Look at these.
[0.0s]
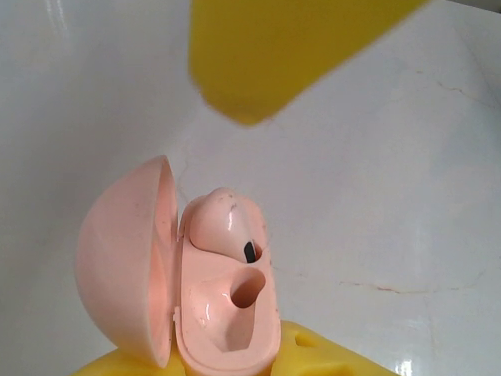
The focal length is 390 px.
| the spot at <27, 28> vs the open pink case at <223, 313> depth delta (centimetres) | 28.1 |
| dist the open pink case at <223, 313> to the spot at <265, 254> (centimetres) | 1.6 |
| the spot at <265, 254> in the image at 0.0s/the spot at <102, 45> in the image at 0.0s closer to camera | spot at <265, 254> in the image at 0.0s |
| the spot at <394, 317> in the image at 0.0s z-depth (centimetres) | 23.0 |
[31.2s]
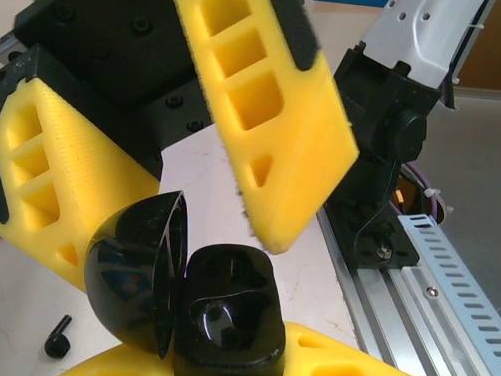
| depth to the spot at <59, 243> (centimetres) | 9.1 |
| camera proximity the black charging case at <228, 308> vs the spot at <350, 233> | black charging case at <228, 308> |
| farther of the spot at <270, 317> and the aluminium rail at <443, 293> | aluminium rail at <443, 293> |
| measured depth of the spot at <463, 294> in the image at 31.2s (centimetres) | 35.3 |
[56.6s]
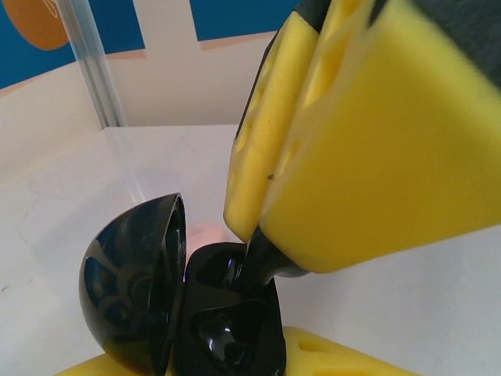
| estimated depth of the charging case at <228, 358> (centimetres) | 7.1 |
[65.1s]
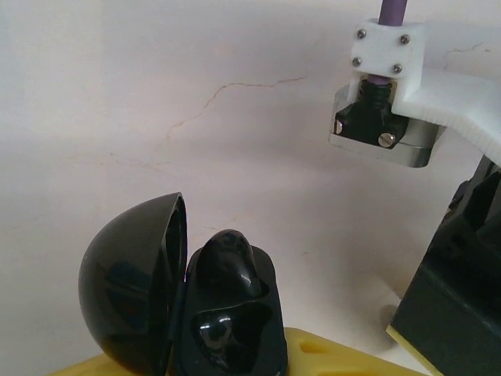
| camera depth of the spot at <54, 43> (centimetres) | 25.2 |
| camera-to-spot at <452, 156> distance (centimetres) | 29.9 |
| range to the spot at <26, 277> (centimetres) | 16.6 |
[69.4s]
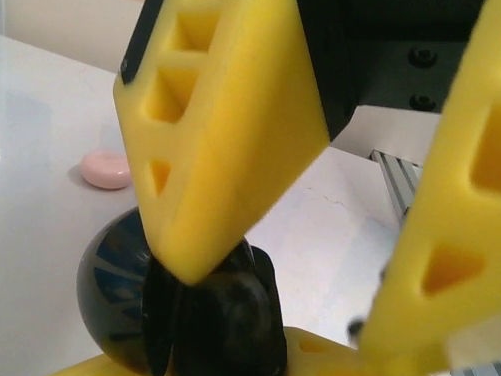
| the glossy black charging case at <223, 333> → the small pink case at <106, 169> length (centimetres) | 31.1 |
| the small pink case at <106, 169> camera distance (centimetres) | 34.5 |
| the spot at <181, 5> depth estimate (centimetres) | 7.6 |
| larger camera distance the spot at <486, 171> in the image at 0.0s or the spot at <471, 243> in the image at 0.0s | spot at <486, 171> in the image at 0.0s |
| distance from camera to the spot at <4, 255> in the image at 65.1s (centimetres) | 16.8 |
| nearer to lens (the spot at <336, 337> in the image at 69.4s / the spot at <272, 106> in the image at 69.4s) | spot at <272, 106> in the image at 69.4s |
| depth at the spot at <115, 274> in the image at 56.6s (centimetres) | 6.6 |
